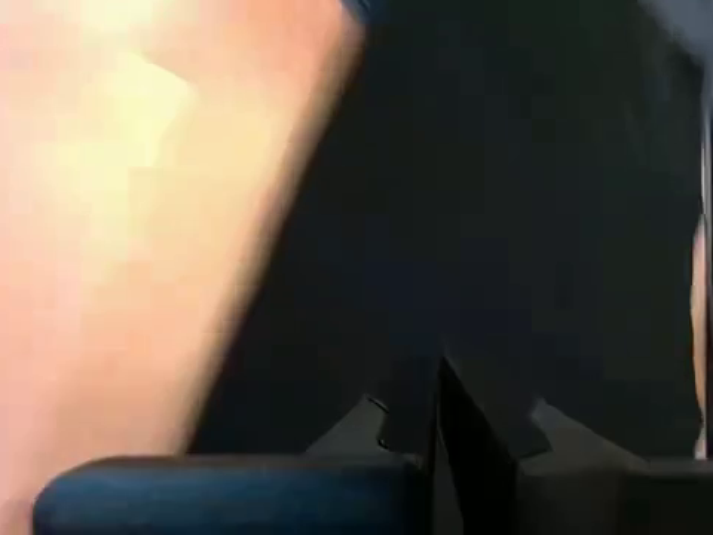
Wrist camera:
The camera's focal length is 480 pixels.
> please estimate depth for the surface at (293, 317)
(in mm)
133
> How far into the scene is the surface at (360, 443), counting from the camera, in mm?
60
> the surface at (36, 349) further than 69 millimeters from cam
(yes/no)
Yes.
